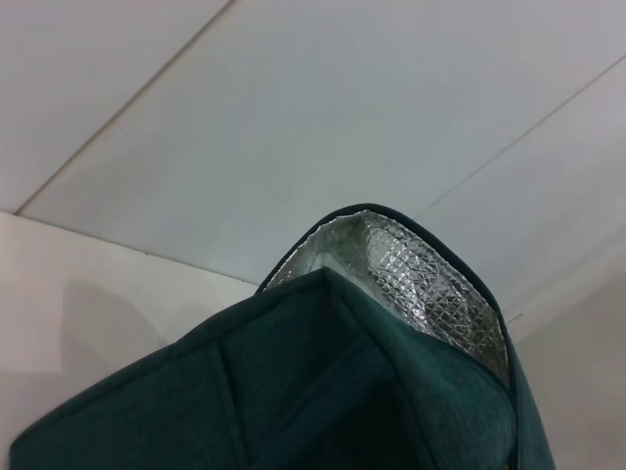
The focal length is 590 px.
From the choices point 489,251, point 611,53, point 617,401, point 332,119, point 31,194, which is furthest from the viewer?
point 617,401

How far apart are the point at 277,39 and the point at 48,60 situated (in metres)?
0.127

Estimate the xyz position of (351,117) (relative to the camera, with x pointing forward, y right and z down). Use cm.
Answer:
(44.7, 3.4, -9.0)

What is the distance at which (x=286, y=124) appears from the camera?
418 millimetres

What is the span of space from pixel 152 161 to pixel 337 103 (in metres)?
0.137

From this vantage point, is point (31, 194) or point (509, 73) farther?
point (509, 73)

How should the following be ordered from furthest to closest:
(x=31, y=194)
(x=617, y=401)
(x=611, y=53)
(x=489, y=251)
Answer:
1. (x=617, y=401)
2. (x=489, y=251)
3. (x=611, y=53)
4. (x=31, y=194)

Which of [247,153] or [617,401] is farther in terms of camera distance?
[617,401]

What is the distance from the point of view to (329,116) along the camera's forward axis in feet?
1.423

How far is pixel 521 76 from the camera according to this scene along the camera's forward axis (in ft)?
1.684

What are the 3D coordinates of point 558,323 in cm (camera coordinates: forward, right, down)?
(154.4, 64.8, 22.1)

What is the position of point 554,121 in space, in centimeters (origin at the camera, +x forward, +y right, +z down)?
(61.2, 25.2, -11.8)

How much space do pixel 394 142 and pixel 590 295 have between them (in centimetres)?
122.4

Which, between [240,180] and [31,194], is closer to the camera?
[31,194]

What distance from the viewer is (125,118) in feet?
1.136

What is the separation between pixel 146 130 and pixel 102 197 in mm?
61

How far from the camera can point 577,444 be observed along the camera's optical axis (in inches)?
58.81

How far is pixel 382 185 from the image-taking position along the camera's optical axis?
0.554 metres

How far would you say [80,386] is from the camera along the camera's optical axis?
319 millimetres

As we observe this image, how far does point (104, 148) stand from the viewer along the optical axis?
0.357 meters

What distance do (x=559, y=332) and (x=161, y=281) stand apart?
1.340 meters

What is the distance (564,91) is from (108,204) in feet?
1.408

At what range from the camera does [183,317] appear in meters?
0.448
